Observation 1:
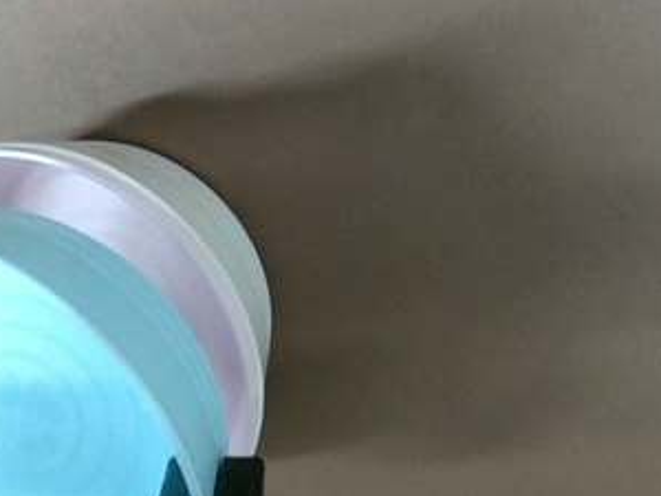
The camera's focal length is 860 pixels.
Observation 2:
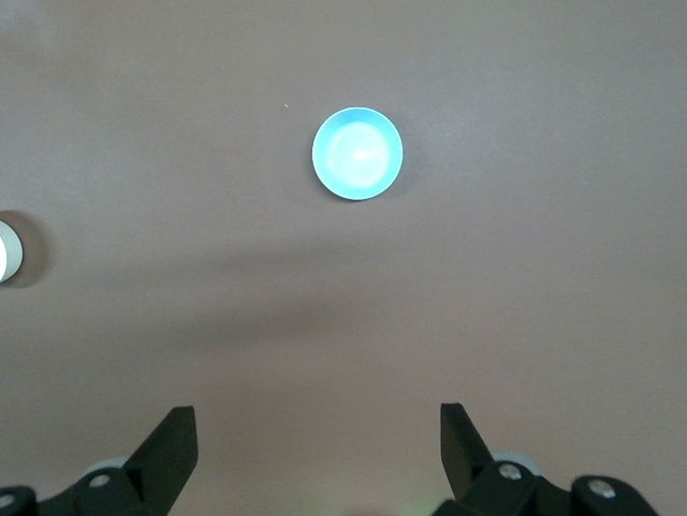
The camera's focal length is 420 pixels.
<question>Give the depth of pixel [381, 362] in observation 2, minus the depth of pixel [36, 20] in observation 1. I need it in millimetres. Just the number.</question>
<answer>410</answer>
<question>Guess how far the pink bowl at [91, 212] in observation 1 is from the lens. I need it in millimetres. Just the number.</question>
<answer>215</answer>
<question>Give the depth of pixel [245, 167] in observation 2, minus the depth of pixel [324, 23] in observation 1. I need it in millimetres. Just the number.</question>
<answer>383</answer>
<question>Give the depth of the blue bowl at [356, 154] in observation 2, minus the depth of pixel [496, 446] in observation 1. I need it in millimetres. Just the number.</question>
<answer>340</answer>
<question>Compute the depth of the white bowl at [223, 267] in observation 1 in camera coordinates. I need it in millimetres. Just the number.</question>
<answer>209</answer>
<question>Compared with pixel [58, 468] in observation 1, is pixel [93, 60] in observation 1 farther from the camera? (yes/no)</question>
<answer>Yes</answer>
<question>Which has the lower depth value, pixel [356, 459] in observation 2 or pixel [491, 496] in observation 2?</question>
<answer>pixel [491, 496] in observation 2</answer>
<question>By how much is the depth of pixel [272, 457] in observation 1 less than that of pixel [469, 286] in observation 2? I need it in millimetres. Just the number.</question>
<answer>348</answer>
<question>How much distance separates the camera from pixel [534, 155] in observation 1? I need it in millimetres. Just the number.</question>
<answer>218</answer>
